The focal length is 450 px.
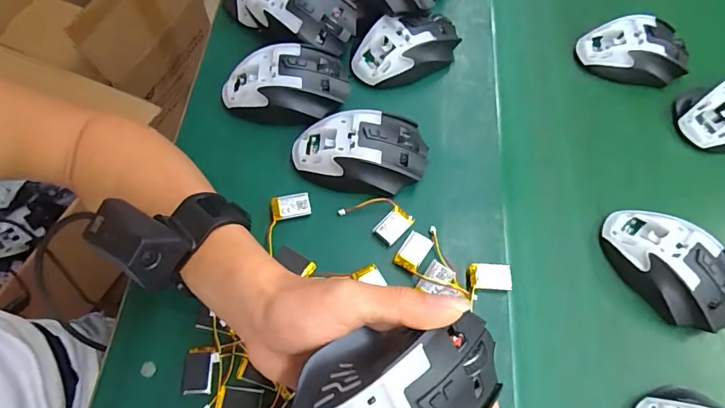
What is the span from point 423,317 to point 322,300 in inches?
1.97

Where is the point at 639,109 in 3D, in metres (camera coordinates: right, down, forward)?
(0.291, -0.099, 0.477)

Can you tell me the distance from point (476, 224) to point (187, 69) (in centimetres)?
105.2

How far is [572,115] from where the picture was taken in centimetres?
46.6

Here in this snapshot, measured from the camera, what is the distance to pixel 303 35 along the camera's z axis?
436mm

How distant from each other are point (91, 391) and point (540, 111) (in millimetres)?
521

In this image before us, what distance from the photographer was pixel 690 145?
0.459 meters

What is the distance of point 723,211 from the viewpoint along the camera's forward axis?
0.434 m

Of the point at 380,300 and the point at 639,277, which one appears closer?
the point at 380,300

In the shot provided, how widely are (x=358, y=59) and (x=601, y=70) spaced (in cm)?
26.1

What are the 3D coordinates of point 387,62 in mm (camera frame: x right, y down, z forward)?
(24, -138, 444)

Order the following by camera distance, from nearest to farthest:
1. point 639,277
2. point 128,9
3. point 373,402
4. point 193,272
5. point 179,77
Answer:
point 373,402
point 193,272
point 639,277
point 128,9
point 179,77

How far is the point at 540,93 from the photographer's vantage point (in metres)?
0.485

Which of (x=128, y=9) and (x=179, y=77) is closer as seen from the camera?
(x=128, y=9)

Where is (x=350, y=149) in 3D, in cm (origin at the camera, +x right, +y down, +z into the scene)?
(-1.0, -4.6, 38.2)

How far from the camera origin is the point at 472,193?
0.411m

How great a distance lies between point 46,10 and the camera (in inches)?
43.56

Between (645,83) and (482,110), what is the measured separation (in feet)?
0.621

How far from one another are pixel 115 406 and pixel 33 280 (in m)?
0.510

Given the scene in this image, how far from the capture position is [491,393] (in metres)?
0.246

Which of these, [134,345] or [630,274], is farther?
[630,274]

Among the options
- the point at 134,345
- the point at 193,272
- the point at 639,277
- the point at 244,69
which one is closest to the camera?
the point at 193,272

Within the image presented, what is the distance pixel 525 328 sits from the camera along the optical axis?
362mm
